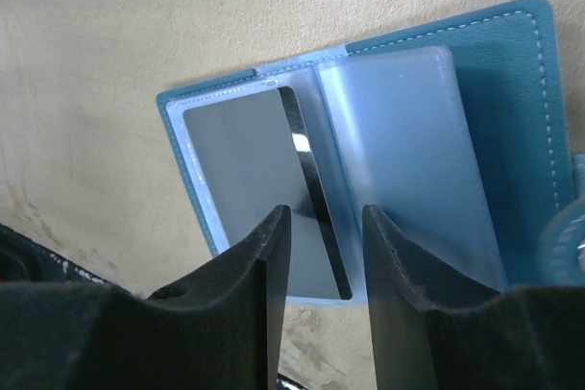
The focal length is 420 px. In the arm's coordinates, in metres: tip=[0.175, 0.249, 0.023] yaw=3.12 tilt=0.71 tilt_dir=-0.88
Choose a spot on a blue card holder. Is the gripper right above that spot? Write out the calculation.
Blue card holder: pixel (572, 204)
Where the gripper would land: (329, 210)
Offset right in the picture ≈ 0.075 m
Offset up in the picture ≈ 0.024 m
Picture right, in the arm's axes = (cos(yaw), sin(yaw)) = (cos(3.12), sin(3.12)) = (-1.000, 0.022)
Picture up, in the arm's axes = (-sin(yaw), cos(yaw)) = (-0.022, -1.000)
Move = offset right * picture right + offset up * picture up = 0.075 * (-1.000, 0.022) + 0.024 * (-0.022, -1.000) = (-0.076, -0.022) m
Goal = tip + move = (0.175, 0.249) + (-0.076, -0.022) = (0.099, 0.227) m
Length of the move = sqrt((-0.076)^2 + (-0.022)^2) = 0.079 m
Lined up (within 0.02 m)? 0.079 >= 0.02, so no
